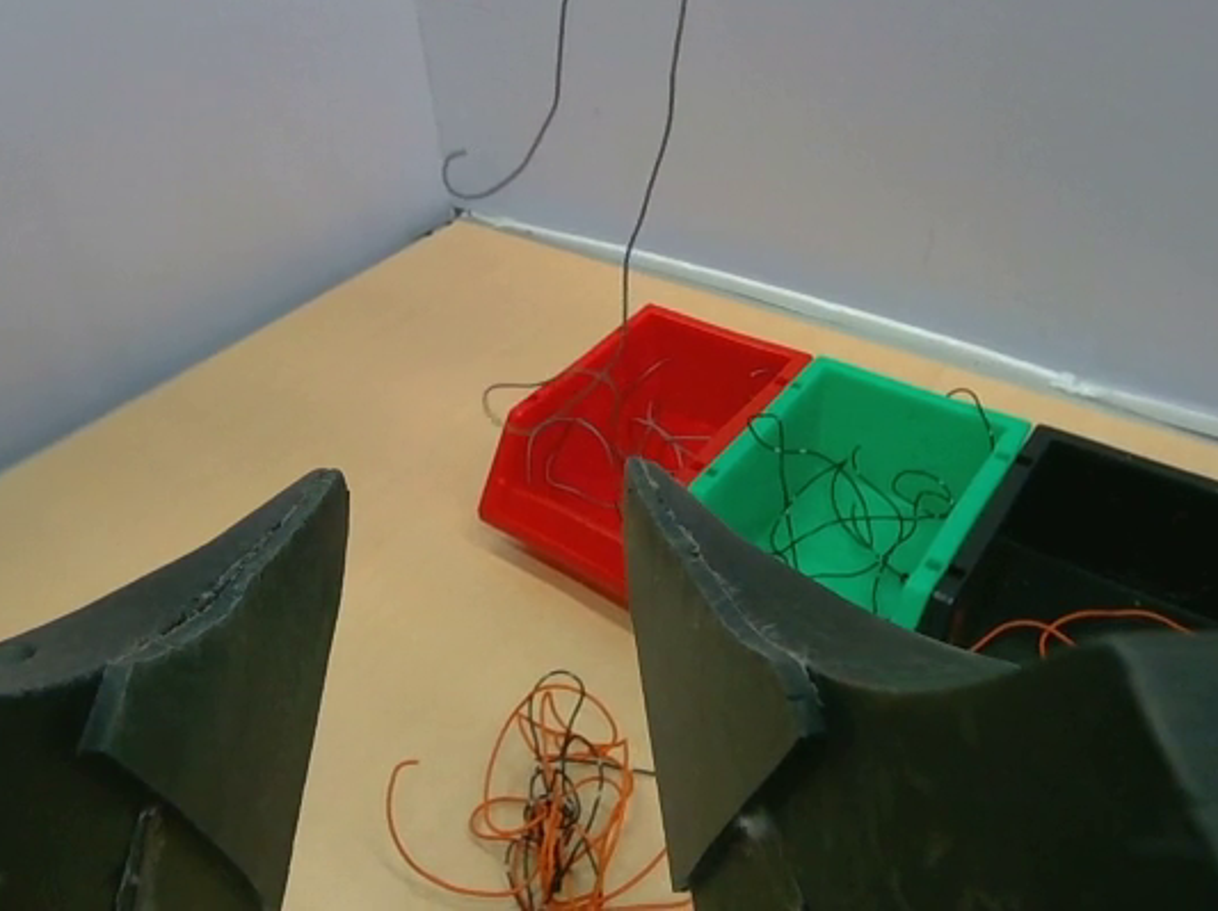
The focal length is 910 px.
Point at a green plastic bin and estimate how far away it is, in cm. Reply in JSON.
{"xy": [887, 471], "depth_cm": 52.0}
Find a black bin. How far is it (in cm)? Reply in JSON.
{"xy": [1091, 523], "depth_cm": 45.6}
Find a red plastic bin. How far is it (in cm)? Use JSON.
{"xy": [663, 396], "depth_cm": 61.0}
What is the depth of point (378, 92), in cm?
88.2
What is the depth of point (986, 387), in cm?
60.1
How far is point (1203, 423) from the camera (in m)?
0.566
